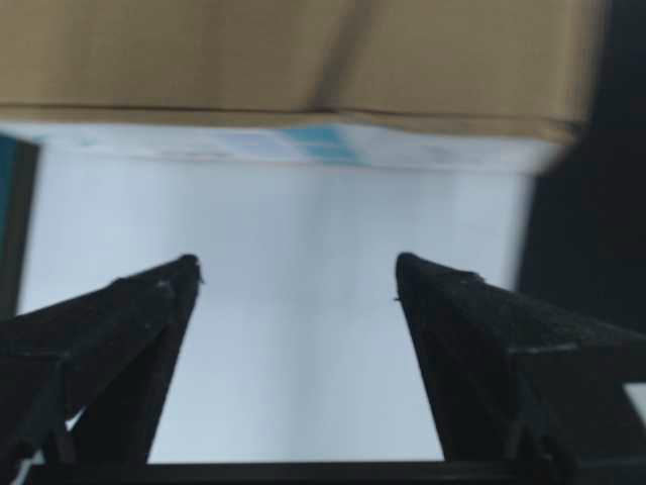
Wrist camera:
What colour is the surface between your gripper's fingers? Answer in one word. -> White
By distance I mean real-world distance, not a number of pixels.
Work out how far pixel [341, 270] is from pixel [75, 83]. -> 0.129 m
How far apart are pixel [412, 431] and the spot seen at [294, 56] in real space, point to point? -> 0.160 m
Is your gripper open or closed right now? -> It's open
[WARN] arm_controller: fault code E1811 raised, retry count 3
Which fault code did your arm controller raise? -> Fault code E1811
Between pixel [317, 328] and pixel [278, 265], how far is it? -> 0.033 m
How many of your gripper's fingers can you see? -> You can see two gripper fingers.
